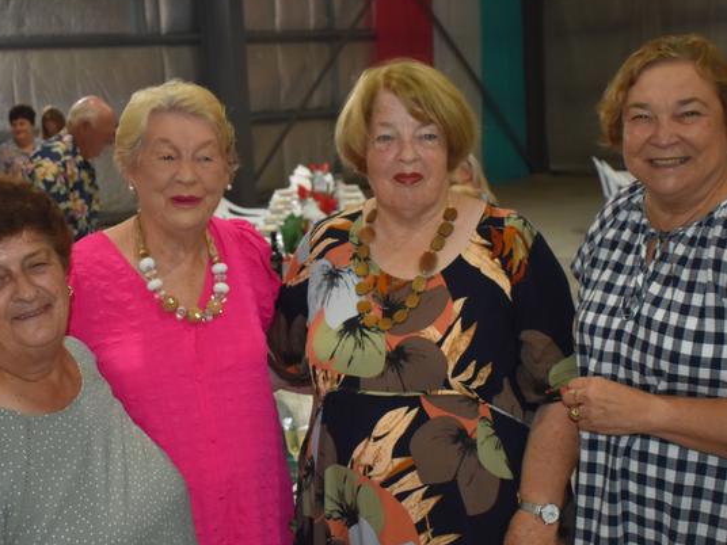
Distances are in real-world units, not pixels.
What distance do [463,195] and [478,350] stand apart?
398 millimetres

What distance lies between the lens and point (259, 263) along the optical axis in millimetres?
2333

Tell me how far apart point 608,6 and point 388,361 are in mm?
13182

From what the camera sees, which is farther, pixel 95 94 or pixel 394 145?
pixel 95 94

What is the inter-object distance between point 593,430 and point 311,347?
62 cm

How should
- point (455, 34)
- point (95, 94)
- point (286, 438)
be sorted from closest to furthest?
1. point (286, 438)
2. point (95, 94)
3. point (455, 34)

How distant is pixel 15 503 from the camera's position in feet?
4.84

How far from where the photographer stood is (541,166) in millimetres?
15243

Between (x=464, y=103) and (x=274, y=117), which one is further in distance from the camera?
(x=274, y=117)

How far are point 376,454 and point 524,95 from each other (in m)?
13.8

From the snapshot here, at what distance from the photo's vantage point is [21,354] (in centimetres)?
158

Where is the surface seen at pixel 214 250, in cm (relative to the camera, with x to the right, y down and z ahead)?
(-36, -5, 225)

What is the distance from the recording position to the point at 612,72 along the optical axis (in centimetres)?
1407

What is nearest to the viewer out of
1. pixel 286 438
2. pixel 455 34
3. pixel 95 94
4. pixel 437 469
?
pixel 437 469

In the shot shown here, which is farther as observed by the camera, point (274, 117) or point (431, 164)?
point (274, 117)

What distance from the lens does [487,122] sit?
14723 mm

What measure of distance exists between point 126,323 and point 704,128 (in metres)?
1.26

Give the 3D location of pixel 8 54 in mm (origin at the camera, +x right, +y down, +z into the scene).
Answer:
(-3886, -2385, 10242)

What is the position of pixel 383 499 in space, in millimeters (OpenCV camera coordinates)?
(40, 465, 1926)

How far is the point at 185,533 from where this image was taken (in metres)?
1.78

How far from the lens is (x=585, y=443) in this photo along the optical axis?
1.87m

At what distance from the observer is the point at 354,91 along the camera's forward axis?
2.08m

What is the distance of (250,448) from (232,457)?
48 millimetres
